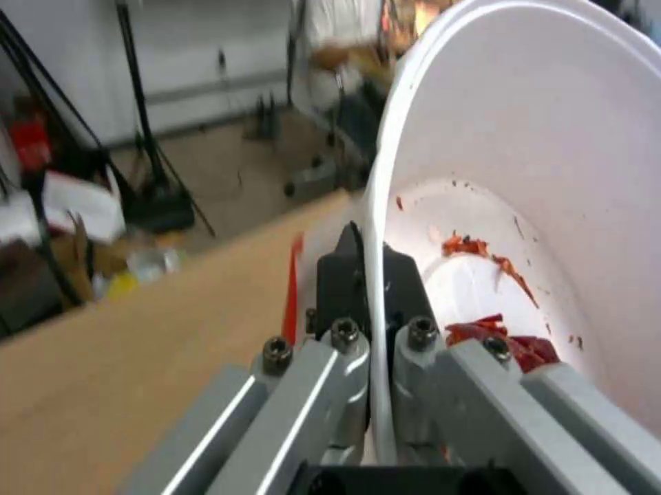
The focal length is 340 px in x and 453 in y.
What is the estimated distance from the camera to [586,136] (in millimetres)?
213

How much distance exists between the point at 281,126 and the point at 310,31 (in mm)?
1286

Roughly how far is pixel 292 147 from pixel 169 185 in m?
1.036

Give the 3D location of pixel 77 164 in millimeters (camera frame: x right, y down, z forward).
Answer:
(-1500, -364, 1926)

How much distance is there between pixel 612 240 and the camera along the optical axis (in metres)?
0.215

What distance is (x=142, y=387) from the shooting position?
432 mm

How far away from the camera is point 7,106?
1935mm

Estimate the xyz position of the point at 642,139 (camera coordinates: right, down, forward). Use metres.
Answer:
(0.183, -0.048, 0.195)

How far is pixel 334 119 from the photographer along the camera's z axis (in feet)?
6.210

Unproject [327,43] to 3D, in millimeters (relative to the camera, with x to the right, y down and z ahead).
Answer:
(-25, -784, 1700)

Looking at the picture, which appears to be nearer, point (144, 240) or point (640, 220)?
point (640, 220)

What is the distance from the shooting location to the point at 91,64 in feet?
7.191

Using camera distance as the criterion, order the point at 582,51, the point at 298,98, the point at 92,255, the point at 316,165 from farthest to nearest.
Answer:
1. the point at 316,165
2. the point at 298,98
3. the point at 92,255
4. the point at 582,51

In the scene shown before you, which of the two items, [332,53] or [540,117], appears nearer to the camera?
[540,117]

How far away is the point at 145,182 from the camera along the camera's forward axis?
6.429ft

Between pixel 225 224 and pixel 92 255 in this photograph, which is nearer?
pixel 92 255

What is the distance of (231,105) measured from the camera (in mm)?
2831

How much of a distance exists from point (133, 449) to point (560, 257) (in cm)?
45.6

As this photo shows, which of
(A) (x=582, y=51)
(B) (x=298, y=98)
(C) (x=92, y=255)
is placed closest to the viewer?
(A) (x=582, y=51)

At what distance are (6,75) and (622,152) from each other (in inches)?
108.48

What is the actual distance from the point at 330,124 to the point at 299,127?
3.644ft

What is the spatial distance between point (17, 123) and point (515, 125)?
8.410ft

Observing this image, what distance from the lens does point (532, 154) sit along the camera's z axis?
0.752 feet
